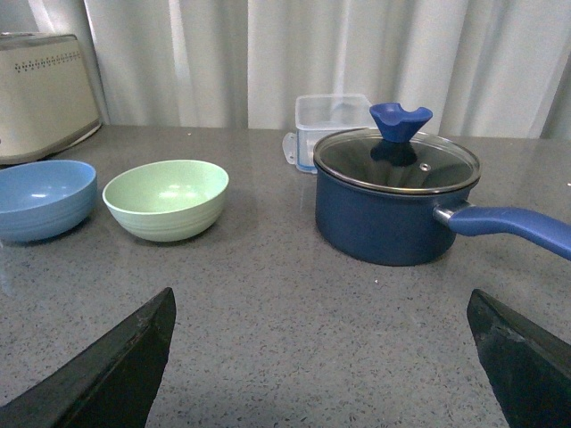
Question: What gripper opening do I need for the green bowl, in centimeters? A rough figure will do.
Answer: 12

